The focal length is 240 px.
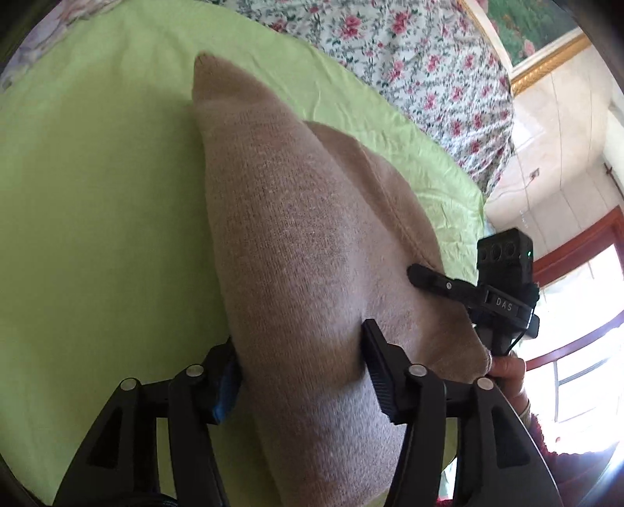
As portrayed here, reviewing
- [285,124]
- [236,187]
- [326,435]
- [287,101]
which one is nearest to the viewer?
[326,435]

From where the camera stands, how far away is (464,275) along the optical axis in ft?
1.31

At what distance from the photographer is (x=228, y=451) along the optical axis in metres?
0.10

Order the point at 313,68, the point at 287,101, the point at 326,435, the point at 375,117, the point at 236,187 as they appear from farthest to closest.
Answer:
the point at 375,117
the point at 313,68
the point at 287,101
the point at 236,187
the point at 326,435

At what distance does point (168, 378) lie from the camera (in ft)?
0.31

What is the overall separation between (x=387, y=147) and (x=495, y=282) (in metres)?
0.31

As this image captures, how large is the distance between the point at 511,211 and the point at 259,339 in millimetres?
2030

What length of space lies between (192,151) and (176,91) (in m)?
0.09

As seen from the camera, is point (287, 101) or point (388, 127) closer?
point (287, 101)

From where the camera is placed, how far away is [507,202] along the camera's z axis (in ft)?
3.98

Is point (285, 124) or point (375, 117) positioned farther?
point (375, 117)

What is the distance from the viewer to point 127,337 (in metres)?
0.09

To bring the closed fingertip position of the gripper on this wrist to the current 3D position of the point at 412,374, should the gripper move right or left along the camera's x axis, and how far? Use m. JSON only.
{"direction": "right", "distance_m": 0.037}

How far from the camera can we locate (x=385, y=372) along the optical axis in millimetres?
80

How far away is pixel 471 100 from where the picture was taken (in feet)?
1.47

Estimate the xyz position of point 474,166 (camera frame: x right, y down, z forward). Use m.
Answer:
(0.604, -0.347, 0.666)

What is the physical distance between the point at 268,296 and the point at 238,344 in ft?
0.09

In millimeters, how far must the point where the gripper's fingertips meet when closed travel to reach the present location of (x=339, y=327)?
33

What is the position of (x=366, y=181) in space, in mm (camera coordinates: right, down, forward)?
(51, -71, 198)

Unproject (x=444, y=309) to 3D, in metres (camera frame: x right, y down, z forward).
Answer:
(0.120, 0.041, 0.183)

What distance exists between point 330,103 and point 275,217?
1.033ft

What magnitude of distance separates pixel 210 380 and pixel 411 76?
612 mm

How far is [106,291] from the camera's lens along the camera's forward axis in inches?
3.52

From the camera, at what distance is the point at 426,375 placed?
0.232 ft

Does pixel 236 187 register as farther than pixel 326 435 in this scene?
Yes

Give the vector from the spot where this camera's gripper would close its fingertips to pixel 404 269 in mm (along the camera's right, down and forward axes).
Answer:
(80, -29, 57)

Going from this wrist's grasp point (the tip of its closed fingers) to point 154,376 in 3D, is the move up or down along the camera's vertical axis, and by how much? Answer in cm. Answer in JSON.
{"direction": "down", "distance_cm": 2.1}
